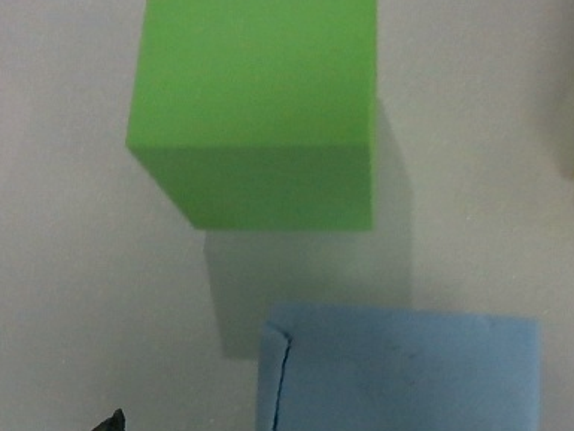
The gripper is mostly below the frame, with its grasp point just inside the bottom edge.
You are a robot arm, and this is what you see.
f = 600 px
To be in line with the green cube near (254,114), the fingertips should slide 1.9 cm to the left.
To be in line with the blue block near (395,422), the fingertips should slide 1.1 cm to the right.
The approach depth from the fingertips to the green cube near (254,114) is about 7.7 cm.
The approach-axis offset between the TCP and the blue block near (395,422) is 1.4 cm.
